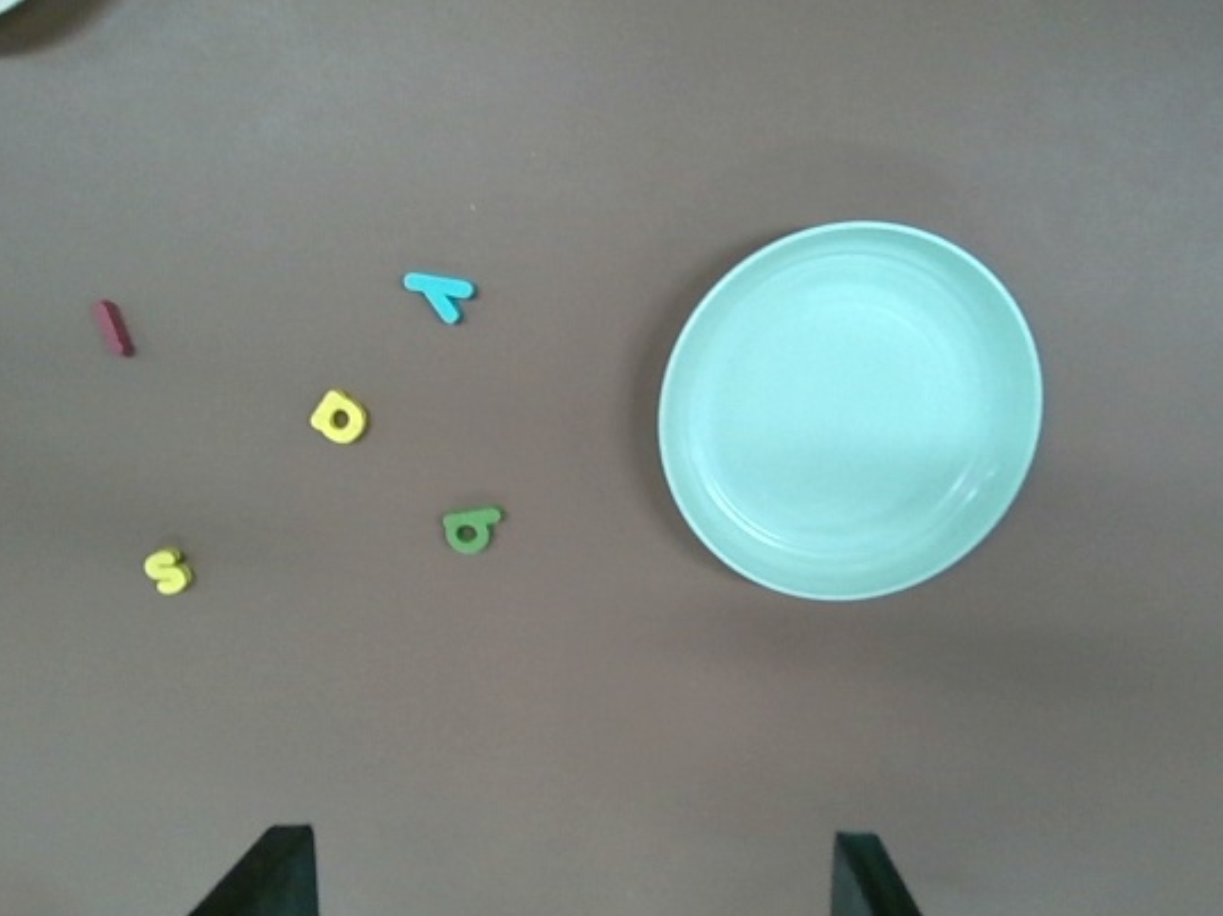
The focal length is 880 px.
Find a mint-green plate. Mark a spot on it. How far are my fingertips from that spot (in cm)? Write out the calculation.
Where the fingertips would meet: at (582, 851), depth ≈ 16.4 cm
Mint-green plate: at (853, 392), depth ≈ 47.2 cm
Forward = object depth - fingertip depth = 47.2 - 16.4 = 30.8 cm
Right of the fingertips ≈ 12.5 cm
Down from the fingertips ≈ -13.4 cm
Straight-line distance = sqrt(forward^2 + right^2 + down^2) = sqrt(30.8^2 + 12.5^2 + (-13.4)^2) = 35.8 cm
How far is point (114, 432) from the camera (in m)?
0.48
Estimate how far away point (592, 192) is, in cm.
44.4
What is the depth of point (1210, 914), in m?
0.59
